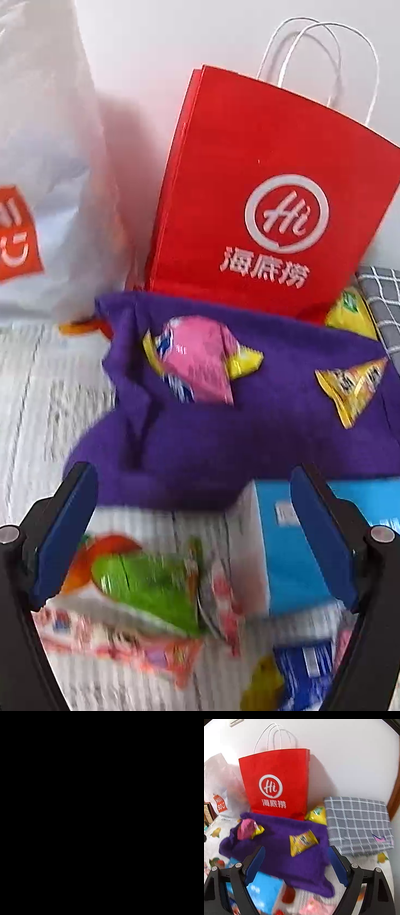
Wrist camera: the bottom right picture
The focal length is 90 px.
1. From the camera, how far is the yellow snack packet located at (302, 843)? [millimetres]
Roughly 253 millimetres.
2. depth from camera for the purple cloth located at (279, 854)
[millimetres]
I'd estimate 257 millimetres.
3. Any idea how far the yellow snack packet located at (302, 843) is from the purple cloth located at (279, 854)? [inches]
It's about 3.1 inches.
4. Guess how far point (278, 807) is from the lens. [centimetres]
32.0 centimetres, roughly.
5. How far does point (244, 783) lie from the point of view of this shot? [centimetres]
The depth is 27.4 centimetres.
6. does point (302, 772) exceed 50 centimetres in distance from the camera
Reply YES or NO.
NO
